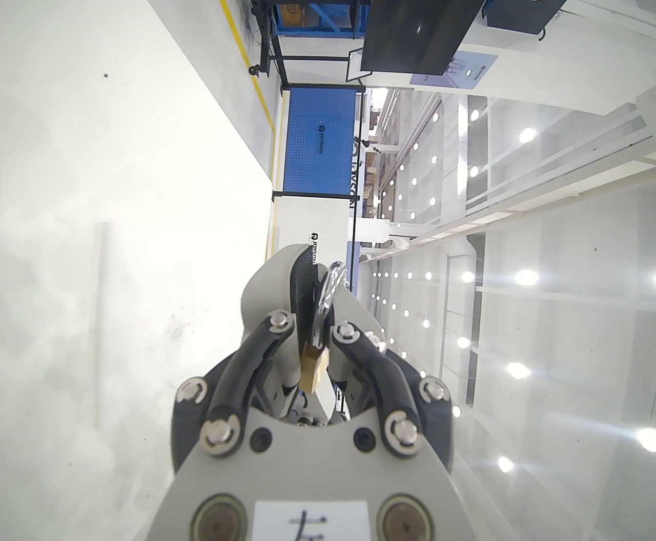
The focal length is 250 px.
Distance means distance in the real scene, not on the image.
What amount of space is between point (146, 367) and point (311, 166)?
10.786 ft

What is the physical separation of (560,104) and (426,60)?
6.042 ft

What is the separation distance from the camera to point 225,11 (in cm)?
155.1

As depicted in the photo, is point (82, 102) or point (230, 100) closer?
point (82, 102)

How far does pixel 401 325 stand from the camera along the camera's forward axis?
23.426 feet

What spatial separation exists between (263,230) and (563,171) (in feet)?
15.016

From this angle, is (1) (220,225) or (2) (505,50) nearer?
(1) (220,225)

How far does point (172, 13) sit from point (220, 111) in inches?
53.11

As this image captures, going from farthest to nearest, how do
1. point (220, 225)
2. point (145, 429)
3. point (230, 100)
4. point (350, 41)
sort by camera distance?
point (350, 41), point (230, 100), point (220, 225), point (145, 429)

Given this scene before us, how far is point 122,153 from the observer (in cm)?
21.0

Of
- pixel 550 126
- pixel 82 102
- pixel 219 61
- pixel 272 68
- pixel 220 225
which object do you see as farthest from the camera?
pixel 550 126

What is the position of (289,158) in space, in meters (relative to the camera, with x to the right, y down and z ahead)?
(-0.395, -1.487, 3.225)

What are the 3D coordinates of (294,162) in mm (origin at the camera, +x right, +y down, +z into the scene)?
(-326, -1429, 3222)

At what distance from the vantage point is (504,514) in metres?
3.870

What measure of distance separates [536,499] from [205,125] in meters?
6.065

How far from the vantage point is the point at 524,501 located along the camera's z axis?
11.722 ft

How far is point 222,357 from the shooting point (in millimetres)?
500

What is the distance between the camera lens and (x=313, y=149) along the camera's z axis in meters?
3.206

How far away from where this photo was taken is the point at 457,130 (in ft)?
16.021

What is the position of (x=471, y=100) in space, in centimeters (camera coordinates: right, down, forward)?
(298.0, -332.3, 456.5)

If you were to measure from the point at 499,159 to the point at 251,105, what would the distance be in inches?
167.50

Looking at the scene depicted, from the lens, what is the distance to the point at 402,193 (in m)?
6.888

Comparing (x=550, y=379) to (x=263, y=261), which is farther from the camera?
(x=550, y=379)
